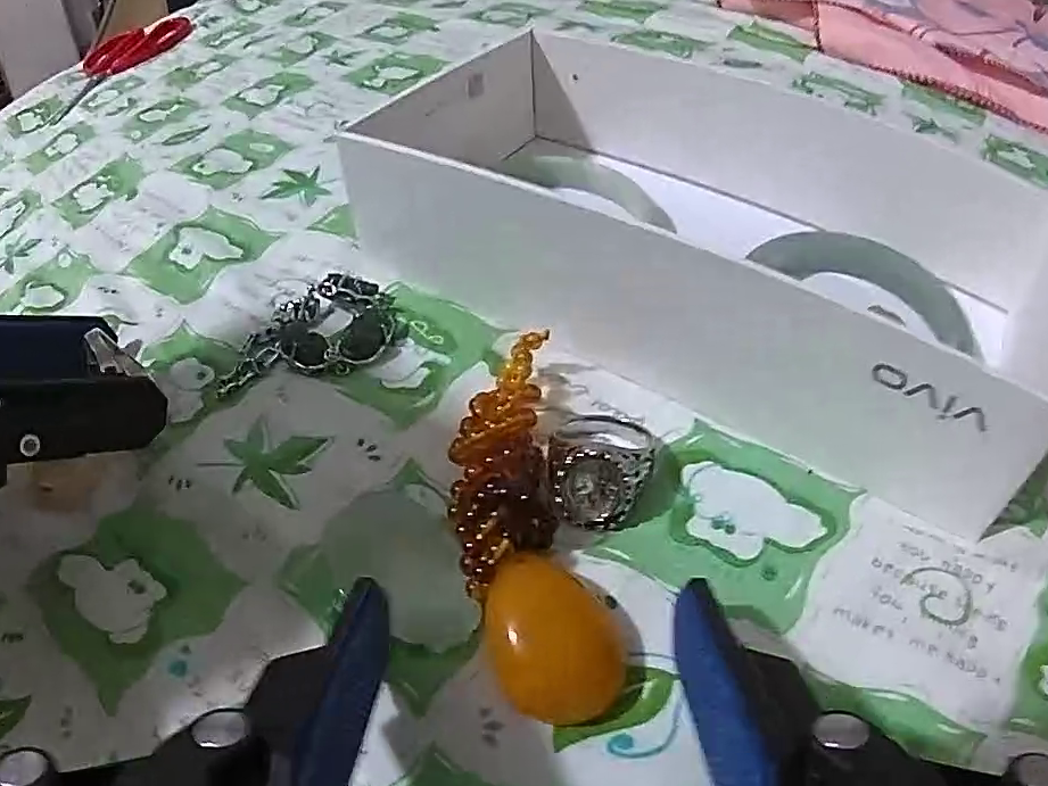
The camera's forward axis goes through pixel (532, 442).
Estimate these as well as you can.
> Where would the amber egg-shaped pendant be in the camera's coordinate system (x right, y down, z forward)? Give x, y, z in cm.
0.3, 3.4, 11.3
